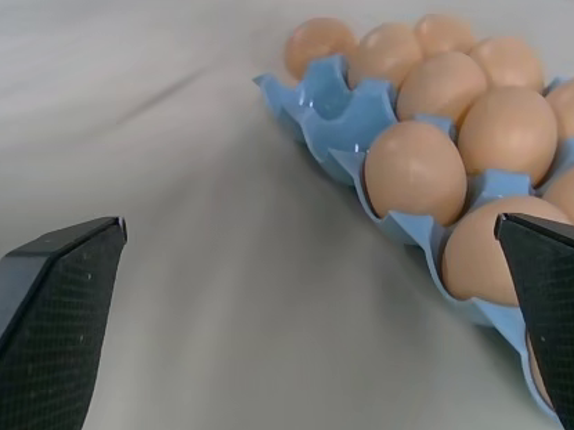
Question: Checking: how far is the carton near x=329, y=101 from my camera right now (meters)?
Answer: about 0.317 m

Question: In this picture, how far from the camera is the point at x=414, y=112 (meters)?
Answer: about 0.280 m

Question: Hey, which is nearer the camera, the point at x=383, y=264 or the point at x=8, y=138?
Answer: the point at x=383, y=264

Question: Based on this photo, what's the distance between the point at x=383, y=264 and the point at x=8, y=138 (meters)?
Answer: about 0.243 m

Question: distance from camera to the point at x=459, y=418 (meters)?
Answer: about 0.191 m

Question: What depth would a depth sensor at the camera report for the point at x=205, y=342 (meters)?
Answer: about 0.219 m

